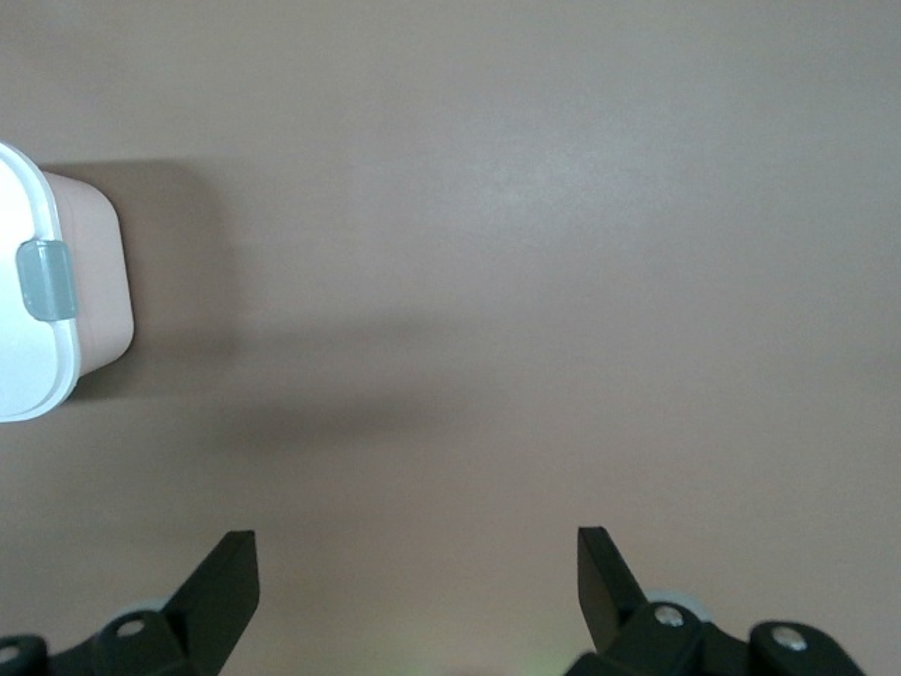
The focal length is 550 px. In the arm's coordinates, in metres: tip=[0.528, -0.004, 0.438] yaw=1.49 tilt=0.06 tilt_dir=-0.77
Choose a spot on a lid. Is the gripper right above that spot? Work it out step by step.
Lid: at (38, 309)
Where the gripper would land: (455, 329)
Error right in the picture ≈ -0.332 m
Error up in the picture ≈ 0.044 m
Picture right, in the arm's axes = (cos(yaw), sin(yaw)) = (cos(1.49), sin(1.49)) = (0.081, 0.997)
Picture up, in the arm's axes = (-sin(yaw), cos(yaw)) = (-0.997, 0.081)
Move = error right × picture right + error up × picture up = -0.332 × (0.081, 0.997) + 0.044 × (-0.997, 0.081) = (-0.071, -0.327) m
Target = tip + move = (0.528, -0.004) + (-0.071, -0.327) = (0.457, -0.331) m
Distance to move = √((-0.071)² + (-0.327)²) = 0.335 m
Lined up (within 0.02 m)? 0.335 ≥ 0.02, so no
